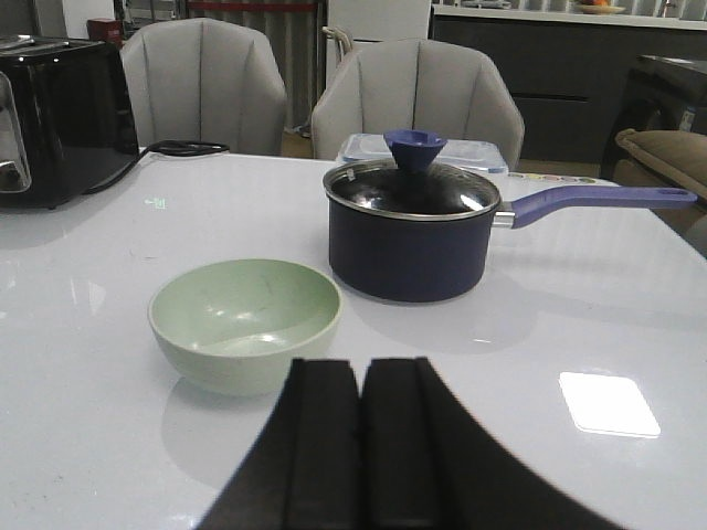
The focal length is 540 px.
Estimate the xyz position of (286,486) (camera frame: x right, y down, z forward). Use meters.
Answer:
(-0.009, 0.033, 0.077)

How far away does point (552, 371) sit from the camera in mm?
427

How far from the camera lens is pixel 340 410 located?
0.316ft

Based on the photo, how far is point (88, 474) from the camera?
0.318m

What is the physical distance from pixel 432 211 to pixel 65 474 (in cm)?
32.4

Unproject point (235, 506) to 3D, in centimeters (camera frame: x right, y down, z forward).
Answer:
(-1.5, 3.4, 7.3)

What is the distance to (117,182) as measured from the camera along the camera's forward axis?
76.6 cm

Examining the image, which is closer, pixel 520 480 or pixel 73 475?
pixel 520 480

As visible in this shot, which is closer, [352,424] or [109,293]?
[352,424]

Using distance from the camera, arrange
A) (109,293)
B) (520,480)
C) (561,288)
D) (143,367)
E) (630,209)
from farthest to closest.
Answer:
(630,209)
(561,288)
(109,293)
(143,367)
(520,480)

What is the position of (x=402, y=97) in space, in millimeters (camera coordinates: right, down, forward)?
(136, -398, 1403)

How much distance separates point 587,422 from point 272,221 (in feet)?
1.402

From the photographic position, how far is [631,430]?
37.3 centimetres

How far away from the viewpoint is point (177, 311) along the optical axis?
418 mm

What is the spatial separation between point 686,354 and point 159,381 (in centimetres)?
42.3

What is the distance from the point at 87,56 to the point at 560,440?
2.259 feet

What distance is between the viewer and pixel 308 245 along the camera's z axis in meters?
0.620

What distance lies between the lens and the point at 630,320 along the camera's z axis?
50.3 centimetres

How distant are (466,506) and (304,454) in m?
0.026

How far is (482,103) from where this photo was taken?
1.340m

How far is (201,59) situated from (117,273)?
47.62 inches

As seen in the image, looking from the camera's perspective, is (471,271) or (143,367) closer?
(143,367)

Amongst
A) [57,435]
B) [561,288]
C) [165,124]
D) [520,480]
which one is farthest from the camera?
[165,124]
